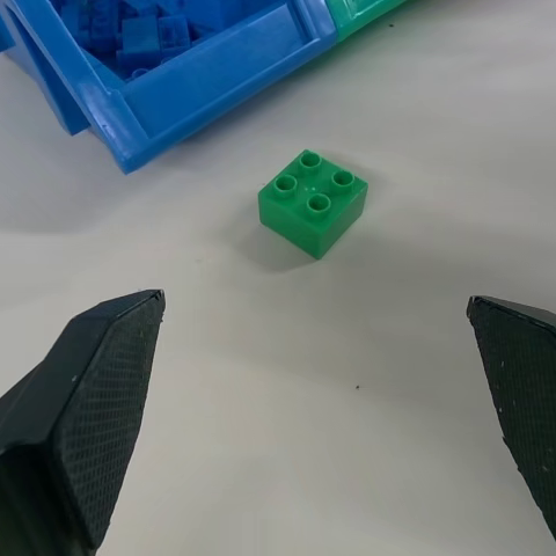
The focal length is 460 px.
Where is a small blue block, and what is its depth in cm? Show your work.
Location: (139, 35)
Edge pixels: (122, 46), (159, 41)
Apparent size = sqrt((159 - 122)^2 + (46 - 41)^2) = 37 px
Physical size: about 1.9 cm
Depth = focal length * physical size / apparent size = 460 * 1.9 / 37 = 23.6 cm
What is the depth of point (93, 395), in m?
0.065
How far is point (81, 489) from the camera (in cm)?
6.2
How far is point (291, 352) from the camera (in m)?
0.163
